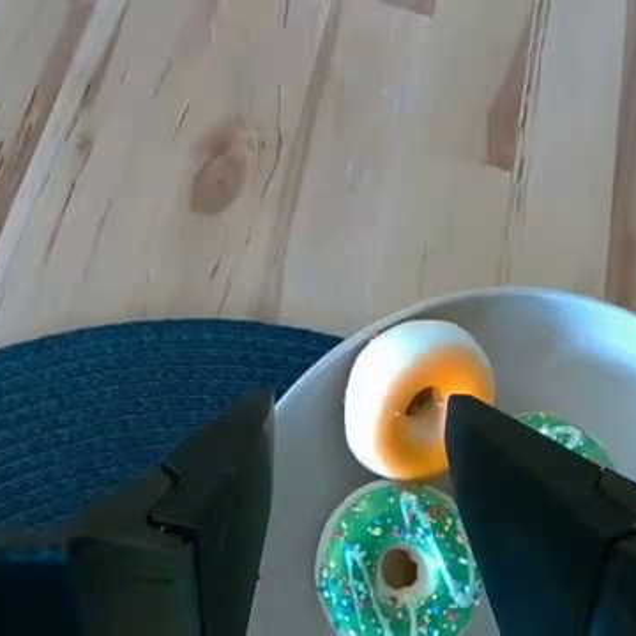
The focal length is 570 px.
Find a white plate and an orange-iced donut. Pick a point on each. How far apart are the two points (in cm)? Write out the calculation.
White plate: at (592, 364), depth ≈ 20.0 cm
Orange-iced donut: at (419, 364), depth ≈ 16.9 cm
Gap across the image ≈ 6.6 cm
Depth gap = 20.0 - 16.9 = 3.1 cm
Straight-line distance = √(gap across the image² + depth gap²) = √(6.6² + 3.1²) = 7.3 cm
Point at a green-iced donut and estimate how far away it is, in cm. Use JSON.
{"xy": [396, 571], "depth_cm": 16.8}
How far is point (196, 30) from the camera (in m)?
0.233
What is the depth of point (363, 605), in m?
0.164
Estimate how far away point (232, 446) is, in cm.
8.0
